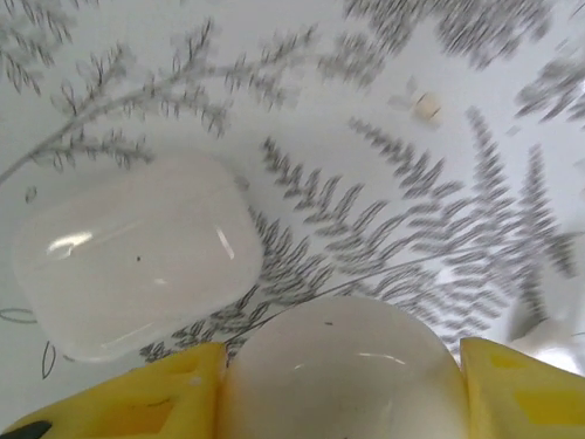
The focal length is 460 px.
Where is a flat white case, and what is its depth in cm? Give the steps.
Pixel: (133, 251)
Opposite edges: (104, 183), (172, 332)
Apparent size = sqrt((172 - 104)^2 + (332 - 183)^2) = 164 px
Real size ≈ 4.4 cm
Depth = focal length * real size / apparent size = 460 * 4.4 / 164 = 12.3 cm
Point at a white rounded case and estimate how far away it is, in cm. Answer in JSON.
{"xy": [338, 381], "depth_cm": 7.4}
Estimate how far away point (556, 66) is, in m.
0.168
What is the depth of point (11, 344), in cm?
12.5
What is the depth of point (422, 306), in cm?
15.3
